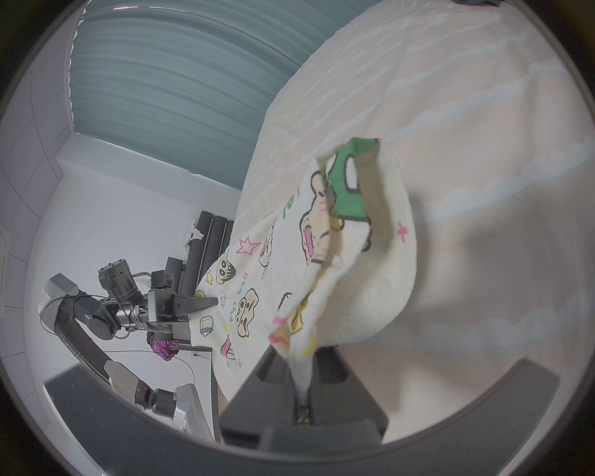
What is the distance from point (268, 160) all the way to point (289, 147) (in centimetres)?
12.2

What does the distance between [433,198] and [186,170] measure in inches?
93.66

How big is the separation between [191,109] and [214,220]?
1.25 metres

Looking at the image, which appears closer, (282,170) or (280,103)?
(282,170)

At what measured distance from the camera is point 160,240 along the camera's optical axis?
4.851 feet

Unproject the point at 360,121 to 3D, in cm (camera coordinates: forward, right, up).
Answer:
(15.9, 7.7, 14.0)

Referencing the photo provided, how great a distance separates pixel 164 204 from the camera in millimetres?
1519

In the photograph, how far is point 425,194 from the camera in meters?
0.09

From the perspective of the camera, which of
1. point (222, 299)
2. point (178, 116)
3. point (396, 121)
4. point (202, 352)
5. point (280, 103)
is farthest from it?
point (202, 352)

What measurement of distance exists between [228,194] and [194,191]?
0.45 metres

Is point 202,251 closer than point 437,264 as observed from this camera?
No

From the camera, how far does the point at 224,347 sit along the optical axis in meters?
0.15

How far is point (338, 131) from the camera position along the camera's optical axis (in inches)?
7.47

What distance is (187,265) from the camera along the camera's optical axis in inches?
59.19

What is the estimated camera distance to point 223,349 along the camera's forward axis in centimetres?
15.2

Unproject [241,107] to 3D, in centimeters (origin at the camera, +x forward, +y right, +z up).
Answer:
(115.6, -50.1, 117.1)

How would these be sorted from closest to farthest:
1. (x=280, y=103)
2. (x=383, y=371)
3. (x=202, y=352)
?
(x=383, y=371) → (x=280, y=103) → (x=202, y=352)

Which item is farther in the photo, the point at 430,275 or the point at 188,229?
the point at 188,229

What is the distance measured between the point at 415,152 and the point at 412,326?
0.12 m

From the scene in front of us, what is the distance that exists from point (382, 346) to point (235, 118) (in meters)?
1.79

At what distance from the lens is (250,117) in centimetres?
125.8

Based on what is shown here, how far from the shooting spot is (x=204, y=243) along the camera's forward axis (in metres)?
1.69

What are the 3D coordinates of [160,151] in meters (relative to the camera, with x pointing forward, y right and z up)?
(1.402, -1.616, 1.027)
